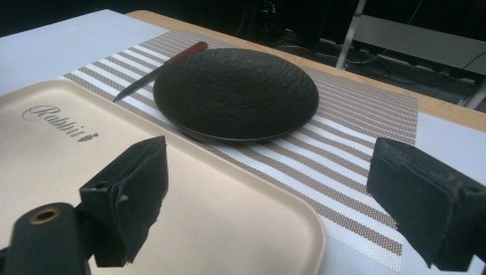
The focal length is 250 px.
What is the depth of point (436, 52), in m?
1.349
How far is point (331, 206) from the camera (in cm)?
22.6
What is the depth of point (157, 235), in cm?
19.4
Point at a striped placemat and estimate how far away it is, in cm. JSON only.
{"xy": [314, 162], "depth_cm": 26.4}
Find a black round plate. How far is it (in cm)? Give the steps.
Pixel: (235, 94)
Edges: (154, 88), (317, 101)
Size in the image = sqrt((317 - 154)^2 + (101 - 88)^2) = 164 px
Real size: about 20.1 cm
Depth = focal length * real size / size in the image = 250 * 20.1 / 164 = 30.6 cm
